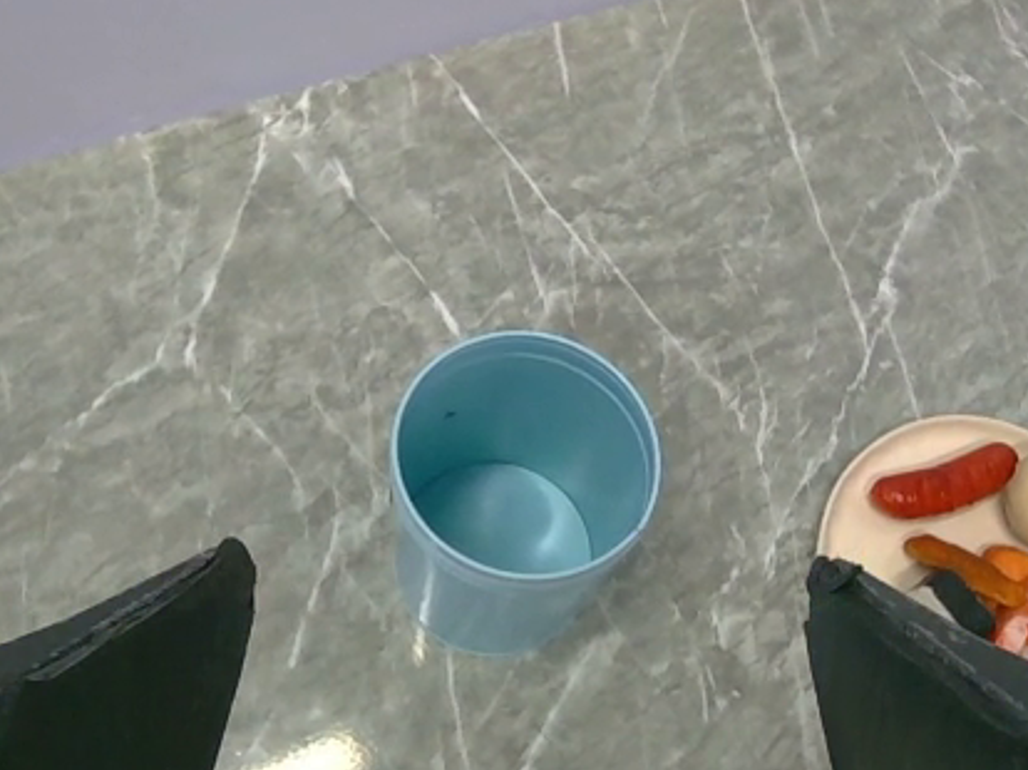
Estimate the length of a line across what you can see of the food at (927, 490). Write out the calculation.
Actual span: about 8.7 cm
Edges: (876, 507), (1016, 463)
Span in the image = sqrt((1016 - 876)^2 + (507 - 463)^2) = 147 px
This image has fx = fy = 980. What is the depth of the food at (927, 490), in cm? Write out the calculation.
Depth = focal length * actual span / span in the image = 980 * 8.7 / 147 = 58.0 cm
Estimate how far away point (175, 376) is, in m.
0.531
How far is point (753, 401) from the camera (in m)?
0.582
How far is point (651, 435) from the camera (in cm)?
38.9
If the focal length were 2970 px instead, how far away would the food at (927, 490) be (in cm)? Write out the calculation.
Depth = focal length * actual span / span in the image = 2970 * 8.7 / 147 = 175.8 cm
